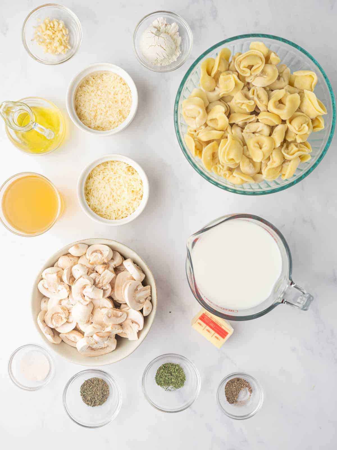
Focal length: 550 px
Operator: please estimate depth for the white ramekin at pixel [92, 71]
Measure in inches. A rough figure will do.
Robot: Depth: 27 in.
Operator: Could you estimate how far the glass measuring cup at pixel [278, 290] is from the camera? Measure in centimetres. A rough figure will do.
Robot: Its depth is about 65 cm.
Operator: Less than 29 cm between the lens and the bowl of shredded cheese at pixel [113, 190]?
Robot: No.
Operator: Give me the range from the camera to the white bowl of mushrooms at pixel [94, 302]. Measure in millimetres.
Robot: It's about 673 mm away.
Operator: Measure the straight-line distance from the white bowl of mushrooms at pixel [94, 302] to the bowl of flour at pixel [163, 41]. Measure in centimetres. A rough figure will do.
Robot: Roughly 33 cm.
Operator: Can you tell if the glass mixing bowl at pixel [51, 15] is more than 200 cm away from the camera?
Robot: No.
